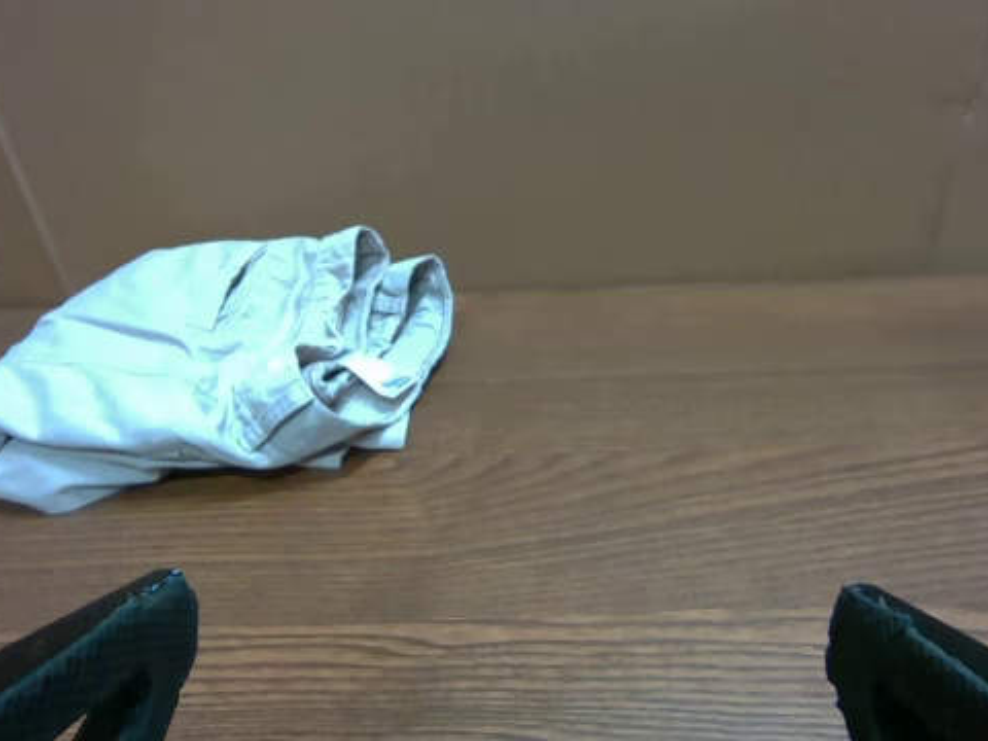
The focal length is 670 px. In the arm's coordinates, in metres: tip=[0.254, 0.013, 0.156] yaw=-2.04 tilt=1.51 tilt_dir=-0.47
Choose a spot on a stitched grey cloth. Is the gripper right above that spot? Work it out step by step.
Stitched grey cloth: pixel (200, 394)
Where the gripper would land: below the picture
Gap right in the picture ≈ -0.182 m
Gap up in the picture ≈ 0.257 m
Picture right, in the arm's axes = (cos(yaw), sin(yaw)) = (cos(-2.04), sin(-2.04)) = (-0.452, -0.892)
Picture up, in the arm's axes = (-sin(yaw), cos(yaw)) = (0.892, -0.452)
Move = gap right × picture right + gap up × picture up = -0.182 × (-0.452, -0.892) + 0.257 × (0.892, -0.452) = (0.312, 0.046) m
New position = tip + move = (0.254, 0.013) + (0.312, 0.046) = (0.566, 0.059) m
Distance to move = √(0.312² + 0.046²) = 0.315 m
Lined up (within 0.02 m)? 0.315 ≥ 0.02, so no
